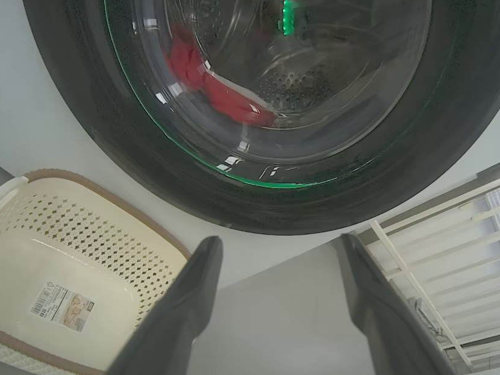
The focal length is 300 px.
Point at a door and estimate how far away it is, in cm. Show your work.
Location: (438, 136)
Endpoints: (70, 109), (498, 109)
Size in the image = 498 - 70 = 428 px
Actual size ≈ 46.3 cm
Depth = focal length × actual size / size in the image = 300 × 46.3 / 428 = 32.5 cm
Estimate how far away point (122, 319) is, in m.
0.50
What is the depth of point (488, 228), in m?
1.54
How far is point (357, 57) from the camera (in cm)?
35.8
